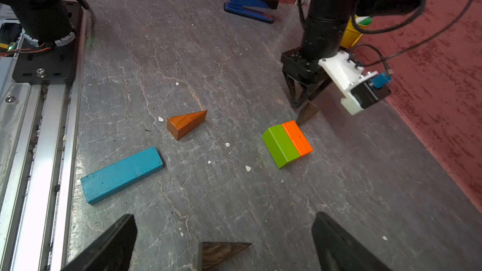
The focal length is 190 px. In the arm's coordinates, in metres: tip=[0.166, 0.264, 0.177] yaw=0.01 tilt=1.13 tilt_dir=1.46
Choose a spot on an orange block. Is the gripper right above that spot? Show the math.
Orange block: pixel (303, 147)
Going straight down, the gripper lands at: (188, 253)
Gap right in the picture ≈ 0.173 m
Gap up in the picture ≈ 0.140 m
Picture right, in the arm's axes = (cos(yaw), sin(yaw)) = (cos(0.01), sin(0.01)) = (1.000, 0.010)
Picture up, in the arm's axes = (-sin(yaw), cos(yaw)) = (-0.010, 1.000)
Move = gap right × picture right + gap up × picture up = 0.173 × (1.000, 0.010) + 0.140 × (-0.010, 1.000) = (0.172, 0.142) m
Target = tip + move = (0.166, 0.264) + (0.172, 0.142) = (0.338, 0.406) m
Distance to move = √(0.172² + 0.142²) = 0.223 m
Lined up (within 0.02 m)? 0.223 ≥ 0.02, so no
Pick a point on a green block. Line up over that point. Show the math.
Green block: pixel (277, 141)
Going straight down, the gripper lands at: (188, 253)
Gap right in the picture ≈ 0.126 m
Gap up in the picture ≈ 0.143 m
Picture right, in the arm's axes = (cos(yaw), sin(yaw)) = (cos(0.01), sin(0.01)) = (1.000, 0.010)
Picture up, in the arm's axes = (-sin(yaw), cos(yaw)) = (-0.010, 1.000)
Move = gap right × picture right + gap up × picture up = 0.126 × (1.000, 0.010) + 0.143 × (-0.010, 1.000) = (0.125, 0.144) m
Target = tip + move = (0.166, 0.264) + (0.125, 0.144) = (0.291, 0.408) m
Distance to move = √(0.125² + 0.144²) = 0.191 m
Lined up already (within 0.02 m)? 0.191 ≥ 0.02, so no
